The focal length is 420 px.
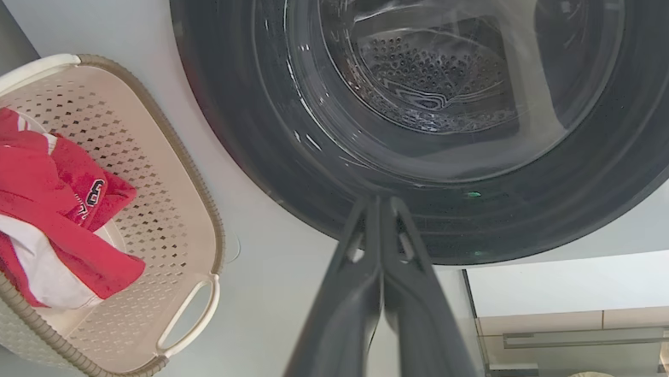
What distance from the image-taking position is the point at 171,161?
0.468 metres

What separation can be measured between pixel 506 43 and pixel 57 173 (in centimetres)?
42.8

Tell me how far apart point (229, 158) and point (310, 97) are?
0.410ft

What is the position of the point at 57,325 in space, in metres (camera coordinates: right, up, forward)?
(-0.255, -0.125, 0.422)

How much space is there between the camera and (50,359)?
0.338 metres

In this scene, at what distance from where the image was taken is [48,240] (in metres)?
0.351

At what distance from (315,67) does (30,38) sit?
0.925ft

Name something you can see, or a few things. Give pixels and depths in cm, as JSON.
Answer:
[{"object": "clothes", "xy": [23, 185], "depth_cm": 33.4}]

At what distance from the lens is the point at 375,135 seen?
0.430 m

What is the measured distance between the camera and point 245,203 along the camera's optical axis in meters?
0.505

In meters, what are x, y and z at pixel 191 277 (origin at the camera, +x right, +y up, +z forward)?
(-0.153, -0.096, 0.484)

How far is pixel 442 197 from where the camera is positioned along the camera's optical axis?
1.374 ft

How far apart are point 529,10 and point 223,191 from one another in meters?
0.373

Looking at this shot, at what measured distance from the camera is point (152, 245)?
50.8 centimetres

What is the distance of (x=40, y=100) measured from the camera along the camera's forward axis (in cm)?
40.4
